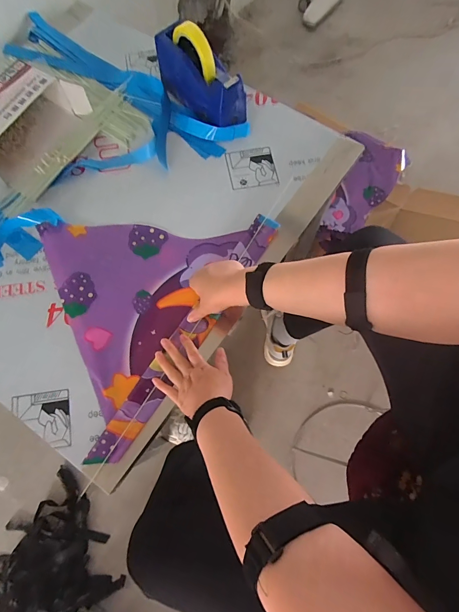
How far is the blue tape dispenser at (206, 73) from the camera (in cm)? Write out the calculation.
Edge pixels: (162, 30), (238, 125)
Physical span ≈ 23.5 cm
Span in the image = √((238 - 162)² + (125 - 30)²) = 122 px
Focal length ≈ 330 px
Depth = focal length · physical span / span in the image = 330 · 23.5 / 122 = 63.6 cm
